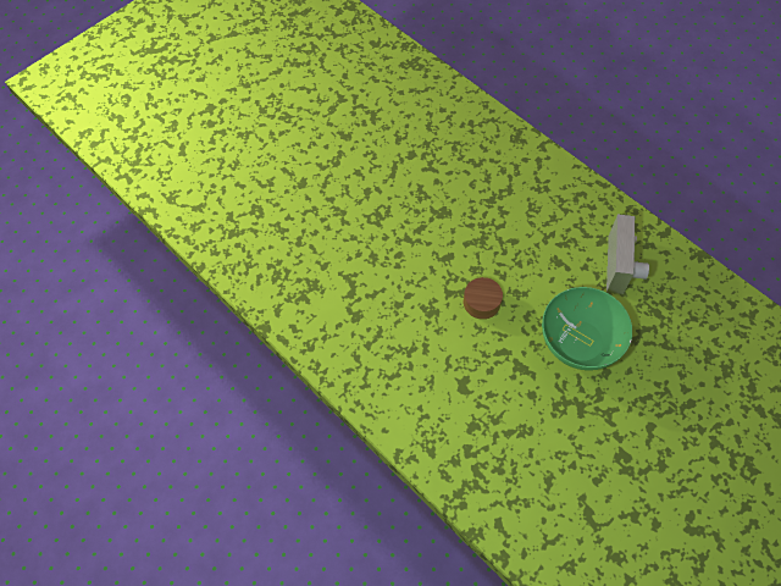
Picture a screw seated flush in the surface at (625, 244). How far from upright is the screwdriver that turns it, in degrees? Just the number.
0
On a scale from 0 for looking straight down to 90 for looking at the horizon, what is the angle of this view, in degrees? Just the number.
28
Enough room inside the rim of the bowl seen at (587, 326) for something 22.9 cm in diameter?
No
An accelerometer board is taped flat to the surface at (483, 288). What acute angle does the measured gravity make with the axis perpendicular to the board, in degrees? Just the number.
0
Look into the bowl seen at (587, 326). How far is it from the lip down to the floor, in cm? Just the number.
4.3
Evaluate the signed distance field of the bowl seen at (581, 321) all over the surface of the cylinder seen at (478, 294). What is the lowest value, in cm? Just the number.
5.8
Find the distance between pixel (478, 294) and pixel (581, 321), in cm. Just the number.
13.6
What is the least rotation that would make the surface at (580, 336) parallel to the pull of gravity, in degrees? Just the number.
90
